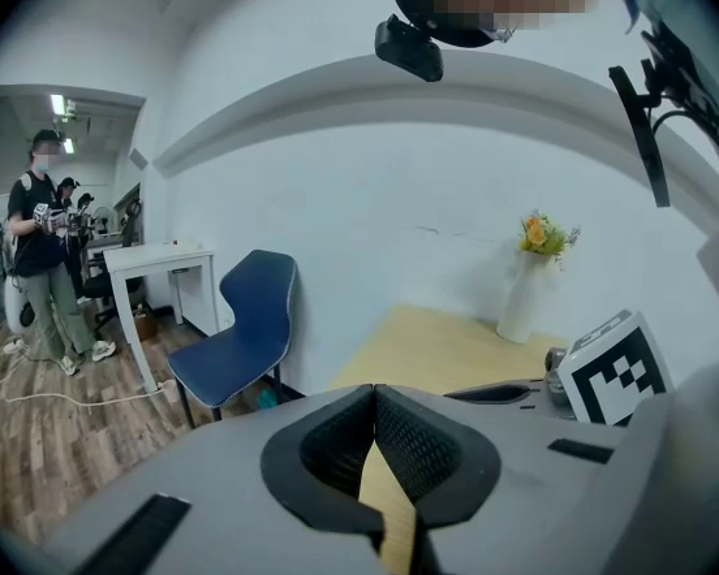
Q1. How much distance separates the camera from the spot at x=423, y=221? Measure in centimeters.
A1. 60.4

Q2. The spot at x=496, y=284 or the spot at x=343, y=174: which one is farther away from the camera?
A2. spot at x=343, y=174

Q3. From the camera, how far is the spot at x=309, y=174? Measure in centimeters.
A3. 73.8

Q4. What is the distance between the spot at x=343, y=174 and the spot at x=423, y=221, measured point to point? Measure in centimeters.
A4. 35.1

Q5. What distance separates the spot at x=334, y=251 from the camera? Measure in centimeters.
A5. 76.6

